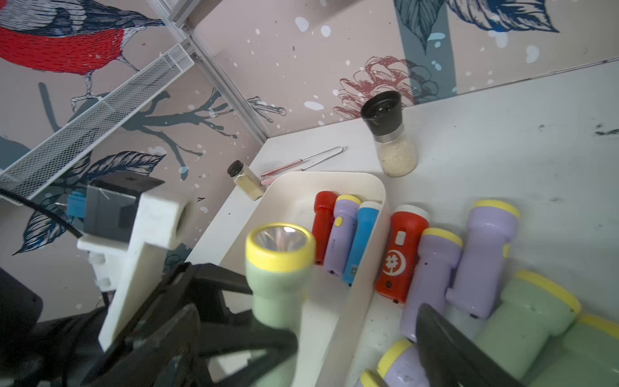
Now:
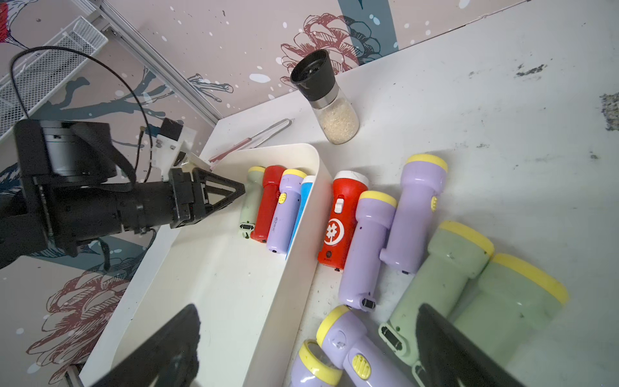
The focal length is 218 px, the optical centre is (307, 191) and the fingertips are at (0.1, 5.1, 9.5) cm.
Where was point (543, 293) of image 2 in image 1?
out of view
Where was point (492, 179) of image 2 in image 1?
[570, 234]
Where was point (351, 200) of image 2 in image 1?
[413, 234]
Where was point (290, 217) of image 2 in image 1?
[347, 241]
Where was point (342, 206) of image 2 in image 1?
[404, 239]
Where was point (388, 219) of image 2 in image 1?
[455, 258]
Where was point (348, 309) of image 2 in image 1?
[412, 345]
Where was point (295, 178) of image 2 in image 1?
[350, 204]
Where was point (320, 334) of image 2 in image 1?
[383, 366]
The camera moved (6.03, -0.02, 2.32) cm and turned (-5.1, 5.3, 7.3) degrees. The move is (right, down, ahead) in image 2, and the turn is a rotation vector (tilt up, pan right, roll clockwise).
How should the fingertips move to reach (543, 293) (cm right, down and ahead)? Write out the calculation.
Same point in image 1: out of view, so can't triangulate
Estimated depth ≈ 15.0 cm
Right of the camera ≈ 16.4 cm
Down from the camera ≈ 6.6 cm
From the fingertips = (right, down, depth) - fingertips = (16.4, 6.6, 15.0) - (0.1, 5.1, 9.5) = (16.3, 1.5, 5.5) cm
Is that point where the fingertips would close? no
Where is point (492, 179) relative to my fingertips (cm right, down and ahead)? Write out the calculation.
Same point in image 1: (570, 234)
Lens distortion: small
Without the rotation = (570, 234) rotated by (5.1, -5.3, -7.3) degrees = (526, 182)
Disparity in x = 526 - 492 = 34 px
Pixels from centre = 526 - 307 = 219 px
Depth = (focal length * move right - pixels from centre * move ahead) / disparity = (218 * 6.03 - 219 * 2.32) / 34 = (1314.54 - 508.08) / 34 = 806.46 / 34 = 23.7 cm
Right of the camera ≈ 20.3 cm
Down from the camera ≈ -1.2 cm
From the fingertips = (right, down, depth) - fingertips = (20.3, -1.2, 23.7) - (0.1, 5.1, 9.5) = (20.2, -6.3, 14.2) cm
Is that point where the fingertips would close? no
